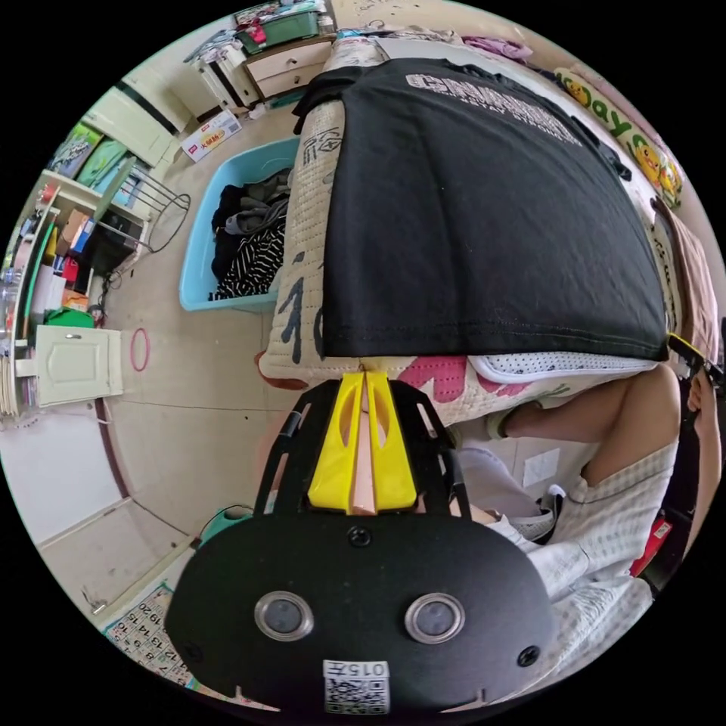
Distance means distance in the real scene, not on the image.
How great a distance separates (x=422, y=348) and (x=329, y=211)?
5.11 inches

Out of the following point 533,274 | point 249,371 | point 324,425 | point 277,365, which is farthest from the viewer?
point 249,371

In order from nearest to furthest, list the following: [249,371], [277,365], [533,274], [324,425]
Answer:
1. [324,425]
2. [533,274]
3. [277,365]
4. [249,371]

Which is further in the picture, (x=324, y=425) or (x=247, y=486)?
(x=247, y=486)

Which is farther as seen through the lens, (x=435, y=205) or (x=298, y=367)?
(x=298, y=367)

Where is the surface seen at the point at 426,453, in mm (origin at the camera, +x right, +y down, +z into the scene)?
(23, 31, 75)

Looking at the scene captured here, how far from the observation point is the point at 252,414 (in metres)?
0.680

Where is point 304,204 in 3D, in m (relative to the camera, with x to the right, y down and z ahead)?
(-0.061, -0.165, 0.169)

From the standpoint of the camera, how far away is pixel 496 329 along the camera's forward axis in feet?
0.426

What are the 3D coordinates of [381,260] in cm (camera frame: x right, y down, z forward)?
(1.2, -7.7, 13.8)

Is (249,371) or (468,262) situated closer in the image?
(468,262)

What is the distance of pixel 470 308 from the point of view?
13.1 cm

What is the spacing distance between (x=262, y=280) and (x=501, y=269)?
530mm

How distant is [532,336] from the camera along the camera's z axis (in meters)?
0.130

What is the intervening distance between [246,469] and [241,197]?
0.940 meters

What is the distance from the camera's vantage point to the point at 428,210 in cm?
13.5

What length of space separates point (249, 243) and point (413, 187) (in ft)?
1.621

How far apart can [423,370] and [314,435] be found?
0.099 metres

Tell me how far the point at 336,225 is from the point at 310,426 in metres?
0.140

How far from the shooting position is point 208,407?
0.684 metres

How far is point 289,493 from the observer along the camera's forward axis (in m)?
0.061

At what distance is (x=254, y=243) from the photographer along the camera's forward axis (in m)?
0.451

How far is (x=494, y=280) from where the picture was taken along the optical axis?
0.129m
